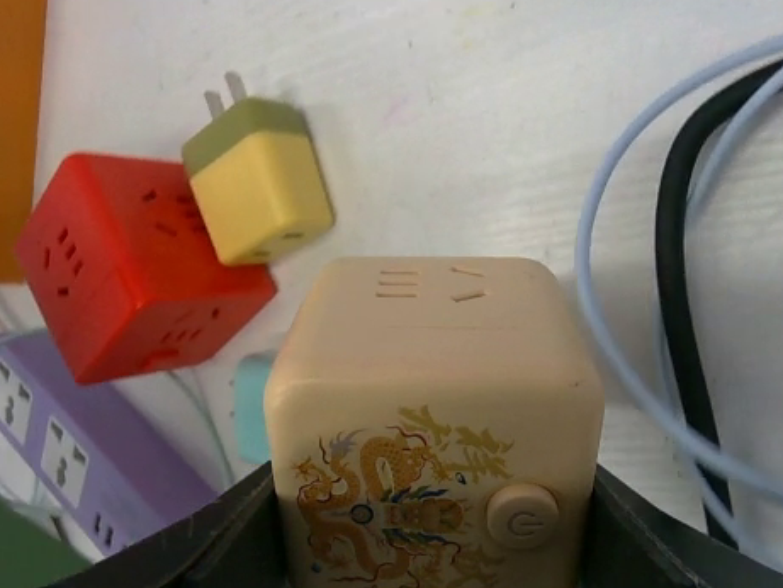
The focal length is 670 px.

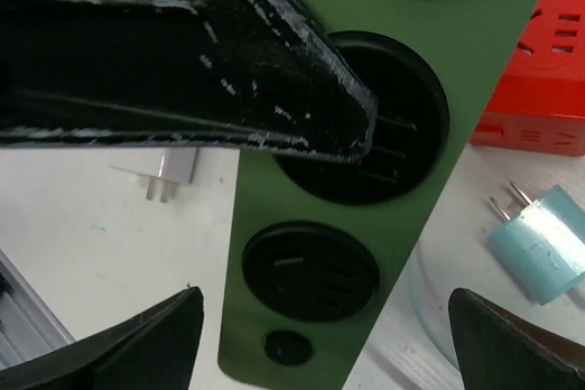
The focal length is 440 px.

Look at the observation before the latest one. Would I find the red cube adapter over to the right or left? left
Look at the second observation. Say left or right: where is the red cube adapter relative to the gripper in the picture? right
